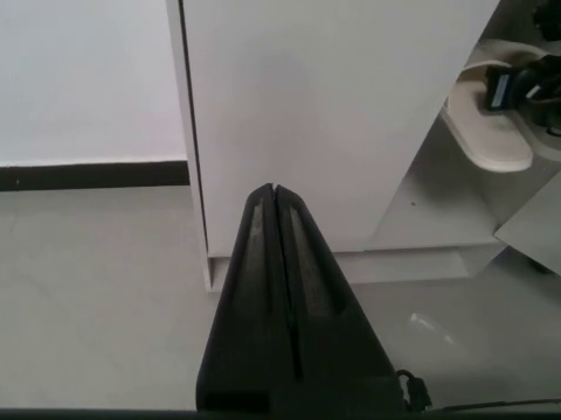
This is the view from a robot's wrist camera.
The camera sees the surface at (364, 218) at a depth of 0.58 meters.
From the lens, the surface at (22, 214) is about 0.79 meters away.
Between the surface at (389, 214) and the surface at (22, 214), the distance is 0.77 meters.
